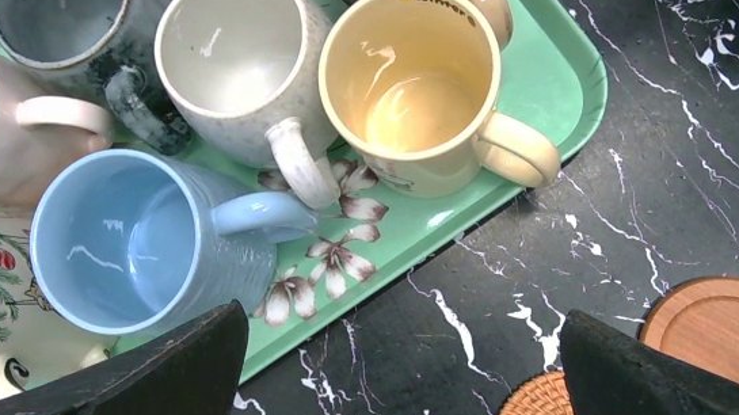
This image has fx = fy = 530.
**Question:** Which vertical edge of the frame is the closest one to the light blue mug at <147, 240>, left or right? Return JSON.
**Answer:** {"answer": "left"}

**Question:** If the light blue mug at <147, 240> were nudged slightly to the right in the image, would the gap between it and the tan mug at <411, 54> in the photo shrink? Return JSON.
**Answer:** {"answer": "yes"}

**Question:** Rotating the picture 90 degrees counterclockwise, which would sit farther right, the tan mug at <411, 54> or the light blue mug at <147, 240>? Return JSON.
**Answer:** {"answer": "the light blue mug"}

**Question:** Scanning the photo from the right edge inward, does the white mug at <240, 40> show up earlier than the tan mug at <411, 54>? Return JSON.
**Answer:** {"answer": "no"}

